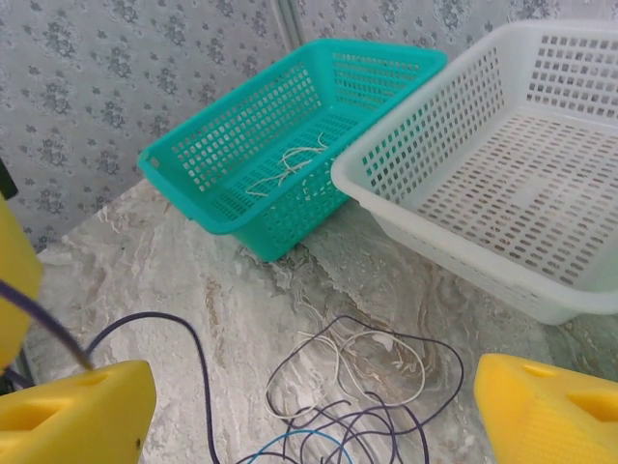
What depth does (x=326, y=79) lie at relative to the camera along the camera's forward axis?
0.618 m

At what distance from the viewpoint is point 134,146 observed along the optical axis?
2.302 feet

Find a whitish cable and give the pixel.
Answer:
(290, 164)

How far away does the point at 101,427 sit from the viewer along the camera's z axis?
7.3cm

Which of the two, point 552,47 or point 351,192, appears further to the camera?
point 552,47

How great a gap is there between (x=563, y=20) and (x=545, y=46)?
0.097 ft

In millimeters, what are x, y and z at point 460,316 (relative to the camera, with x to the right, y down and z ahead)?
(138, 78, 347)

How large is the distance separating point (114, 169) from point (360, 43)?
1.597 feet

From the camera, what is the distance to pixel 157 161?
512 mm

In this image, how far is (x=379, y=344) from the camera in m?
0.351

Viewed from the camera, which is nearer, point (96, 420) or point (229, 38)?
point (96, 420)

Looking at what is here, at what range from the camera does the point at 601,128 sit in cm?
44.1

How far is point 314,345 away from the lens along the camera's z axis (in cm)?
36.8

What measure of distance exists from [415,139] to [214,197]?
301 mm

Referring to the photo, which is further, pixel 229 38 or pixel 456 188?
pixel 229 38

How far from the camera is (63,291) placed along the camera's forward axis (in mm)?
524

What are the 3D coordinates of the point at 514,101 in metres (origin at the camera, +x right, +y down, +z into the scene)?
(0.273, -0.175, 0.501)

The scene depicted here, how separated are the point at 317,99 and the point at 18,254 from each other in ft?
1.963
